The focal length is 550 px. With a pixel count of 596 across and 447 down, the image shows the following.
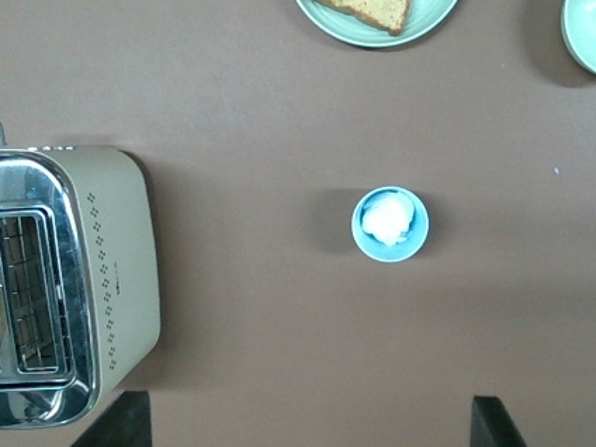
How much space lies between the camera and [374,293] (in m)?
0.64

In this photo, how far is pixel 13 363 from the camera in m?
0.51

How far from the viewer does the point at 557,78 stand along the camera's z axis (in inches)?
22.88

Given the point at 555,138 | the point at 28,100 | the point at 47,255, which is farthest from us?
the point at 28,100

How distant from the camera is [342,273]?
0.64 m

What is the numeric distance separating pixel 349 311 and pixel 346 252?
2.81 inches

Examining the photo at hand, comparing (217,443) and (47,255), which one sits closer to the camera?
(47,255)

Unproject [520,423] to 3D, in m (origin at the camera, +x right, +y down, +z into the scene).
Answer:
(0.272, 0.244, 0.641)

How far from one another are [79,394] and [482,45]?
1.773 ft

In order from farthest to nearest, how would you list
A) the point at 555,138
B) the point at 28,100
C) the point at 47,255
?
the point at 28,100, the point at 555,138, the point at 47,255

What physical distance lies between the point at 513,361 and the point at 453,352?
0.07 metres

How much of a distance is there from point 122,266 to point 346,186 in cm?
25.4

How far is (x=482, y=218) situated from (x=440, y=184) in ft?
0.21

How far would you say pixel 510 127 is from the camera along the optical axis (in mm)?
595

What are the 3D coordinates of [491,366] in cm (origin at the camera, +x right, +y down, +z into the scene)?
(23.2, 17.1, 63.6)

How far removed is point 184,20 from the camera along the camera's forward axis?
618 mm

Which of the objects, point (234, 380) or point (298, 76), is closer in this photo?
point (298, 76)

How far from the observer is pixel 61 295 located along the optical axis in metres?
0.49

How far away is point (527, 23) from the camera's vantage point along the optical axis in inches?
22.72

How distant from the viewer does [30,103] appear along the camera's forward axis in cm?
65.1

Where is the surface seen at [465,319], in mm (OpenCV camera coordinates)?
(200, 114, 632)

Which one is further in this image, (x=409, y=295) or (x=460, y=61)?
(x=409, y=295)

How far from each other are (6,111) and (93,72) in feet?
0.37
